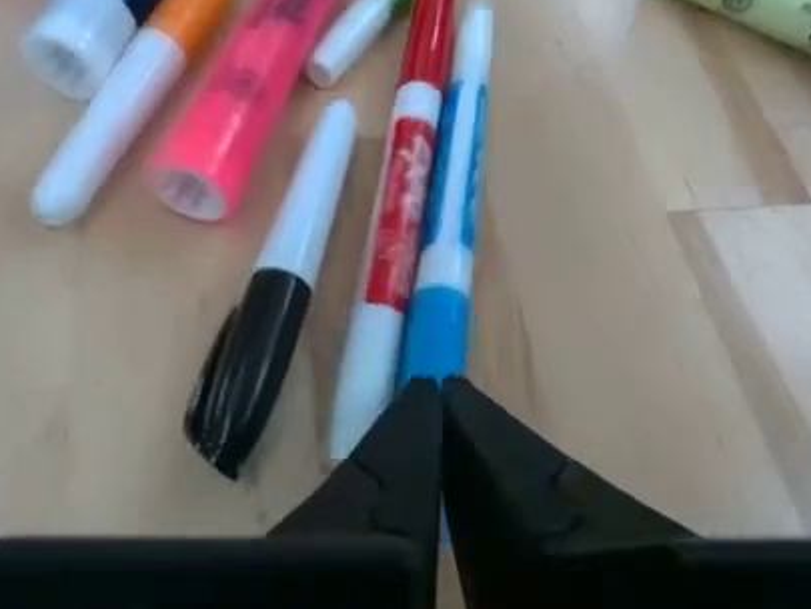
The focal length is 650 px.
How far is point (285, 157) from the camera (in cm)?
14.8
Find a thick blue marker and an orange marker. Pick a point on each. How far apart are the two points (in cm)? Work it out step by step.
Thick blue marker: at (439, 319), depth: about 12.0 cm
Orange marker: at (171, 39), depth: about 14.7 cm
Offset across the image: about 8.6 cm
Depth offset = 14.7 - 12.0 = 2.7 cm
Distance = sqrt(offset across the image^2 + depth offset^2) = sqrt(8.6^2 + 2.7^2) = 9.0 cm
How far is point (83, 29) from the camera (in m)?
0.137
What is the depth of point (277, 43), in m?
0.146
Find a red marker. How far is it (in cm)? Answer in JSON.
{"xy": [367, 373], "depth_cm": 11.7}
